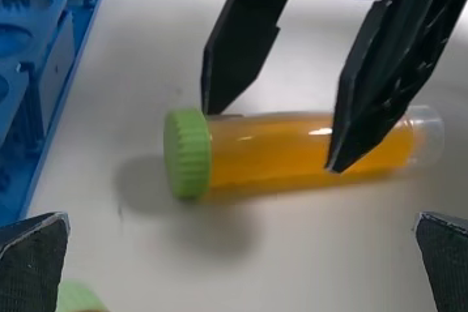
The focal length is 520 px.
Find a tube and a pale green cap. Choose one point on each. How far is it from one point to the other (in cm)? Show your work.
Tube: at (217, 157), depth ≈ 19.6 cm
Pale green cap: at (186, 132), depth ≈ 19.2 cm
Gap across the image ≈ 1.5 cm
Depth gap = 19.6 − 19.2 = 0.4 cm
Total distance = √(gap across the image² + depth gap²) = √(1.5² + 0.4²) = 1.6 cm
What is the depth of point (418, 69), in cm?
15.5
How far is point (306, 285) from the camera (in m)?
0.18
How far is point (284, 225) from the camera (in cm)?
20.6
